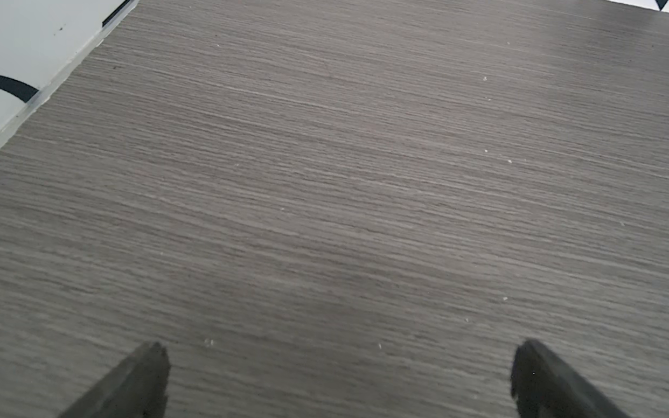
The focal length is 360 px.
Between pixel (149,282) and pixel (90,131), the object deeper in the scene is pixel (90,131).
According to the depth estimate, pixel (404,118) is 238 mm from the camera.
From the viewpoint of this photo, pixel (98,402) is 76 mm away.
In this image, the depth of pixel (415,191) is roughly 208 mm.
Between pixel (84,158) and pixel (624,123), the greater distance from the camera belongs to pixel (624,123).
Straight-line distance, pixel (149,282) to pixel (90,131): 105 mm.
